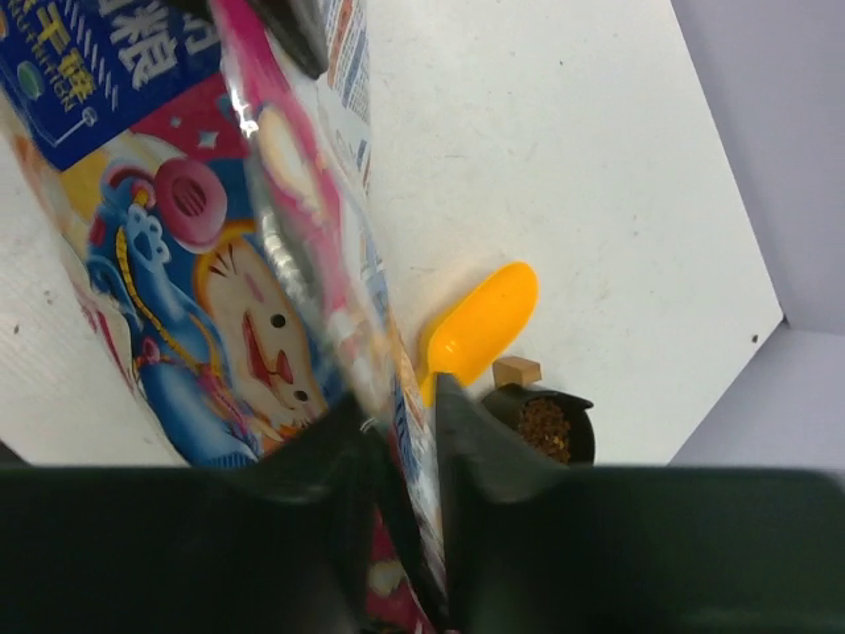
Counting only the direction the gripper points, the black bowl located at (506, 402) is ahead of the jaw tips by 0.15 m.
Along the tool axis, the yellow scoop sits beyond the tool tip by 0.17 m.
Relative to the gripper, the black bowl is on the right.
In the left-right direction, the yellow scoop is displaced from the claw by 0.04 m to the right.
